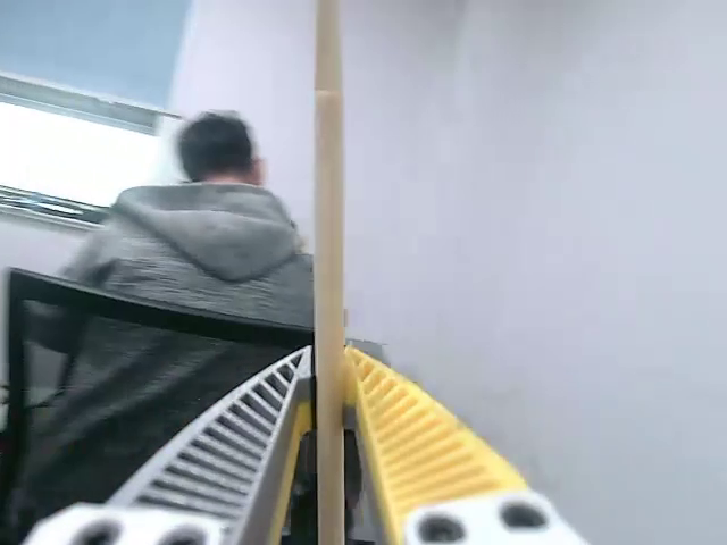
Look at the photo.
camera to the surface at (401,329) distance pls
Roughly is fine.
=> Approximately 183 centimeters
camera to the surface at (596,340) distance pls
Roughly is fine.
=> Approximately 116 centimeters
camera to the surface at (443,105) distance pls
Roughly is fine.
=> Approximately 185 centimeters
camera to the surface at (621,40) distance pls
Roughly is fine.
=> Approximately 126 centimeters
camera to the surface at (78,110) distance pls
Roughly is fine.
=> Approximately 189 centimeters
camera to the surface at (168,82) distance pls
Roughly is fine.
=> Approximately 190 centimeters
